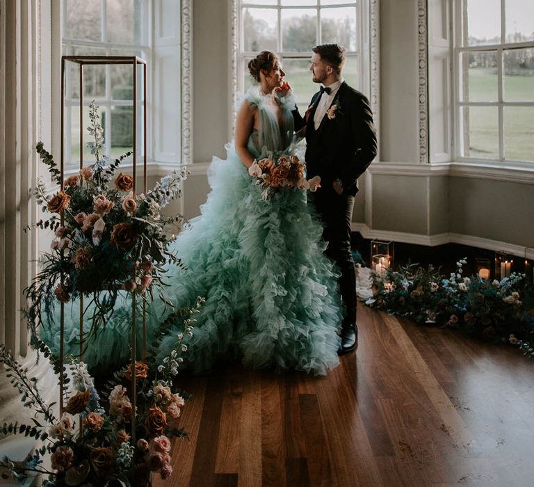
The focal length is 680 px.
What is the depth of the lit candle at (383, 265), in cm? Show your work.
Opposite edges: (381, 254), (381, 274)
Real span: about 14.0 cm
Apparent span = 274 - 254 = 20 px
Distance = focal length * real span / apparent span = 680 * 14.0 / 20 = 476.0 cm
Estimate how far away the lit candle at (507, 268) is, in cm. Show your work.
Opposite edges: (505, 260), (505, 277)
Real span: about 11.3 cm
Apparent span = 277 - 260 = 17 px
Distance = focal length * real span / apparent span = 680 * 11.3 / 17 = 452.0 cm
